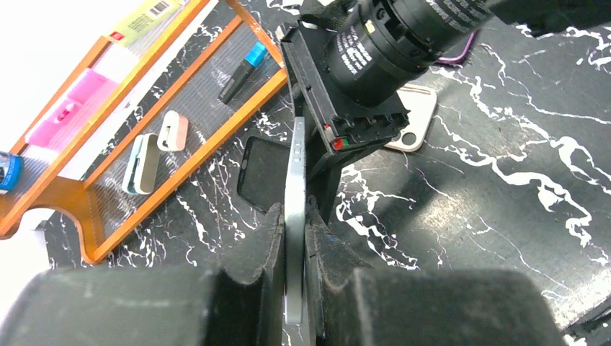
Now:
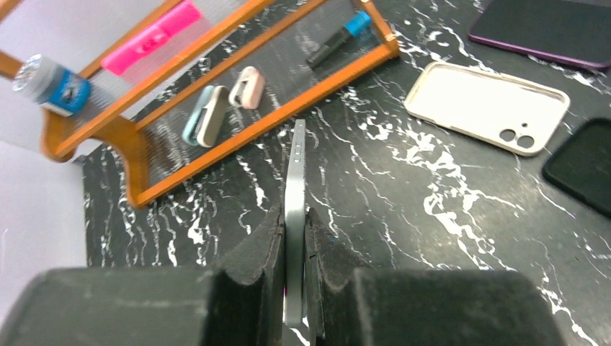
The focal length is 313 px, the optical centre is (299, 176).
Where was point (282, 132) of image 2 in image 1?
[212, 167]
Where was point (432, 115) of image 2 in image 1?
hidden
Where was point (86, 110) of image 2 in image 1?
[21, 184]
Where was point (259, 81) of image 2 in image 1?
[181, 123]
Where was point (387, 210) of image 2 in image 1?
hidden
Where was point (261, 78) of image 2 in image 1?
[184, 119]
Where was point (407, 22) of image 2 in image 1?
hidden
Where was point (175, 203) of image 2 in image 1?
[130, 252]
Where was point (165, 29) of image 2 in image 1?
[75, 98]
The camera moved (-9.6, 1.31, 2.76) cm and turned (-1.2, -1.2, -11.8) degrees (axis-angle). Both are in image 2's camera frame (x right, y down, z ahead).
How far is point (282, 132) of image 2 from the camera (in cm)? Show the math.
Match in image 1: (212, 167)
Lens distortion: small
Corrected for the turn = (212, 167) rotated by (1.2, 1.2, 11.8) degrees = (223, 144)
Shift in x = 223 - 282 = -59 px
Pixels from centre = 223 - 299 = -76 px
Depth = (focal length * move right - pixels from centre * move ahead) / shift = (313 * (-9.6) - (-76) * 2.76) / (-59) = (-3004.8 - (-209.76)) / (-59) = -2795.04 / (-59) = 47.4 cm
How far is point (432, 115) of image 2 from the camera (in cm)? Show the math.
Match in image 1: hidden, so can't triangulate
Depth ≈ 37.0 cm
